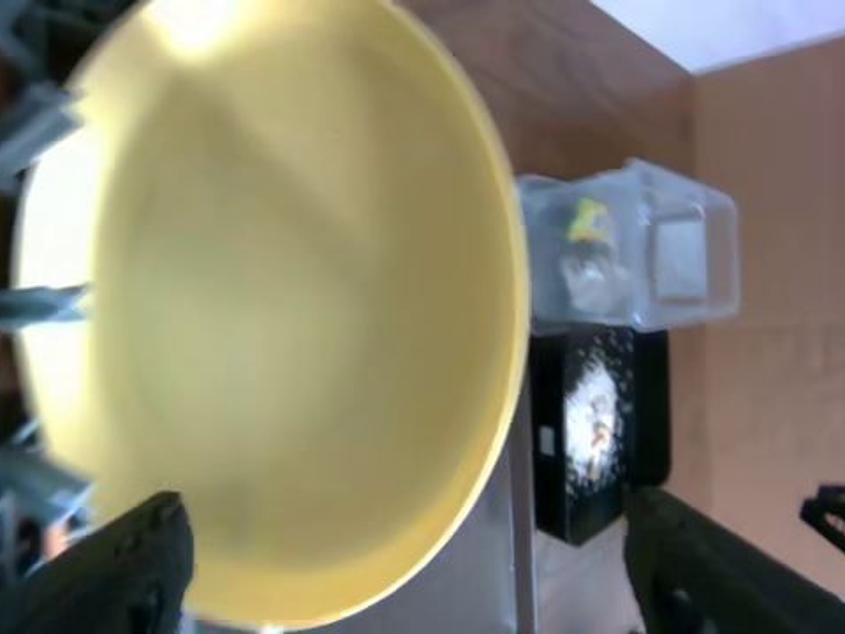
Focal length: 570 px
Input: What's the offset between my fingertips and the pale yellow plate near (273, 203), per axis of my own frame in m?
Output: 0.038 m left, then 0.027 m up, then 0.100 m forward.
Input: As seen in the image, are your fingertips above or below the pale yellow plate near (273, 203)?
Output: Below.
